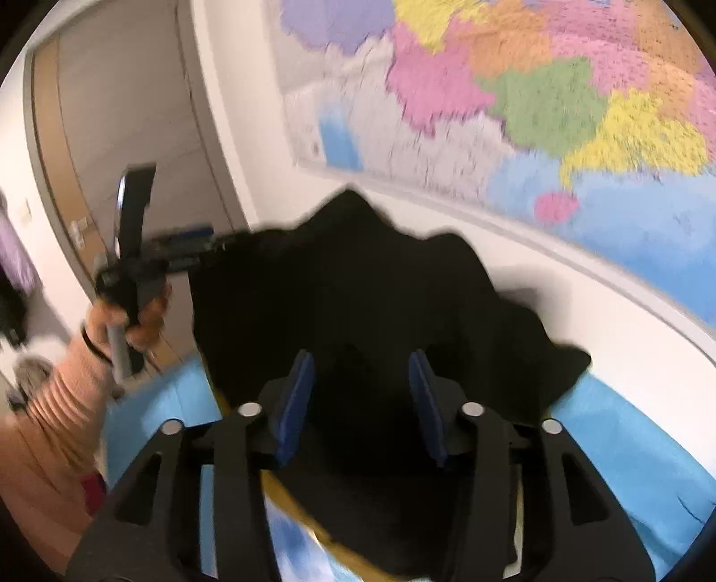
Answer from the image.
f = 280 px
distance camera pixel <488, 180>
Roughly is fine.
The depth at pixel <488, 180> is 187 mm.
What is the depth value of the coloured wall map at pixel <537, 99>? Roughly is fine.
Seen from the camera, the coloured wall map at pixel <537, 99> lies at a depth of 115 mm.
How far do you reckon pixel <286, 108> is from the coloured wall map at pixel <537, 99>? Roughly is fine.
In the real scene, pixel <286, 108> and the coloured wall map at pixel <537, 99> are separated by 446 mm, point to point.
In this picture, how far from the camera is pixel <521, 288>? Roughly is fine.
Seen from the camera, pixel <521, 288> lies at a depth of 208 mm.
